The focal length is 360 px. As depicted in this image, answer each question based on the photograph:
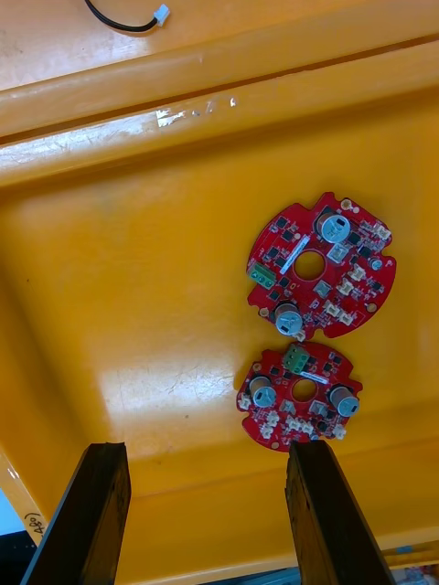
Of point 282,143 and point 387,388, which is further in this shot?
point 387,388

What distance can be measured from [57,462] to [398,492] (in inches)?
10.13

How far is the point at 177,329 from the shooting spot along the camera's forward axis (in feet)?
0.816

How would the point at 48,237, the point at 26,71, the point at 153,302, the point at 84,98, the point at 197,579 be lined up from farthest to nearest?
the point at 197,579, the point at 153,302, the point at 48,237, the point at 26,71, the point at 84,98

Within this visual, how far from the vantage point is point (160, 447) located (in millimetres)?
291

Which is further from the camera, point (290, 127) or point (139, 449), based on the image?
point (139, 449)

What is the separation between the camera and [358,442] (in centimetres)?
30.0

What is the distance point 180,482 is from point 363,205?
0.869ft

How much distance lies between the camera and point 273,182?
0.213 meters

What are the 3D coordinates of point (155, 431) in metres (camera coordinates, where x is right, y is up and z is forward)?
(-0.044, -0.118, 0.284)

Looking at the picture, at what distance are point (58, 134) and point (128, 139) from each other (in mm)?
28

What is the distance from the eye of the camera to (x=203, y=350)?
25.6cm

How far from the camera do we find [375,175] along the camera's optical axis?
0.214 m

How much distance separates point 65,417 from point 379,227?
0.833 feet

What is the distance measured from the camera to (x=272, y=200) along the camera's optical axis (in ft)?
0.712

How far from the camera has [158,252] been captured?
0.226 metres

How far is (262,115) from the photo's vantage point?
0.465ft

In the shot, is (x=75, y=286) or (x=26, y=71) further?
(x=75, y=286)

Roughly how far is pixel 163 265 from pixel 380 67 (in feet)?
0.497

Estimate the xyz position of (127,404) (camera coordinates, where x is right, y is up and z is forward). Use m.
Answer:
(-0.063, -0.092, 0.273)

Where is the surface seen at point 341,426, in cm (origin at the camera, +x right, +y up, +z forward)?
(10.0, -10.9, 27.3)

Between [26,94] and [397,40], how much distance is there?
0.141m

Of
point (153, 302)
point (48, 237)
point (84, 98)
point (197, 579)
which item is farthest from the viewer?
point (197, 579)
